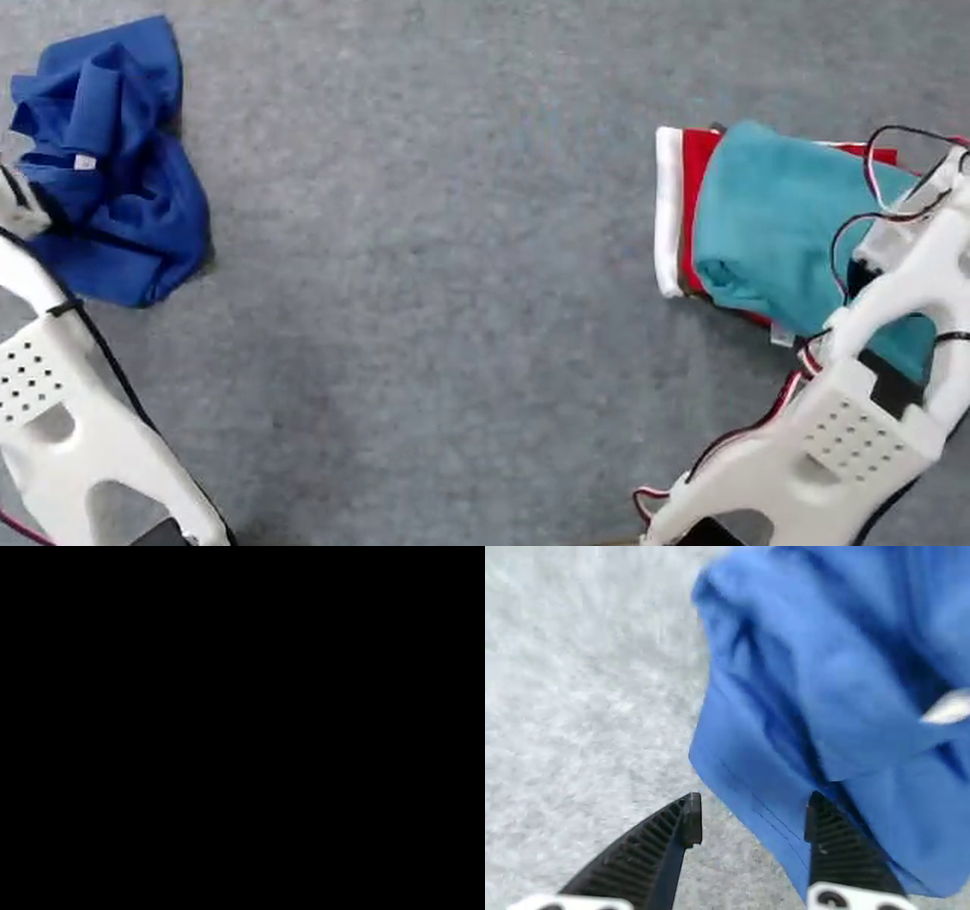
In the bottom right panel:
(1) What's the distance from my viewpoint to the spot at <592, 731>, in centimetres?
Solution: Roughly 14.3 cm
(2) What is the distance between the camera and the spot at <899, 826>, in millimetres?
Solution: Roughly 117 mm
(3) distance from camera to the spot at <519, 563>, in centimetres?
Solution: Roughly 12.0 cm
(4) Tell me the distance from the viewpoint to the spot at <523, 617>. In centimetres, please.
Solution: Roughly 12.7 cm
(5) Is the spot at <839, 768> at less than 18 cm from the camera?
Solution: Yes
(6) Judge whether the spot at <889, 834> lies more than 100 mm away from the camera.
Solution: Yes
